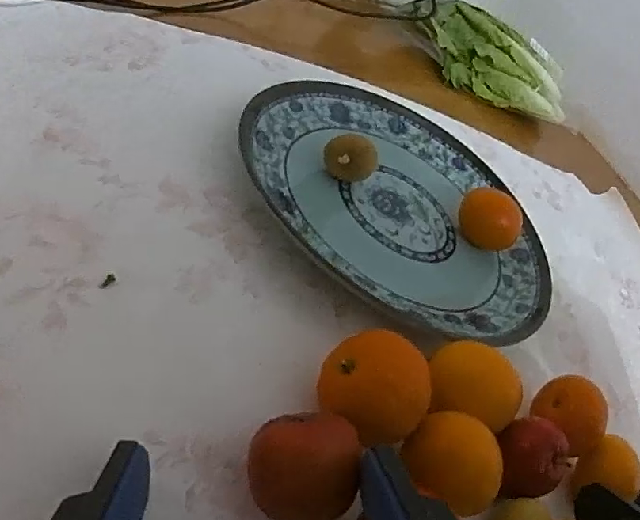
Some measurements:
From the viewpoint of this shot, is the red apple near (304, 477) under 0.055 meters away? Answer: No
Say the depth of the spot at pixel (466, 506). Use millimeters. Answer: 131 millimeters
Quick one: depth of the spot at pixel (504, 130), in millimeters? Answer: 449 millimeters
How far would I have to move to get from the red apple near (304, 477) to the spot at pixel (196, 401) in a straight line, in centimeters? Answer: 4.5 centimeters
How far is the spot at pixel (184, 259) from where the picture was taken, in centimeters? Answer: 16.9 centimeters
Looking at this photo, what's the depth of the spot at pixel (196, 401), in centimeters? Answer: 13.6 centimeters
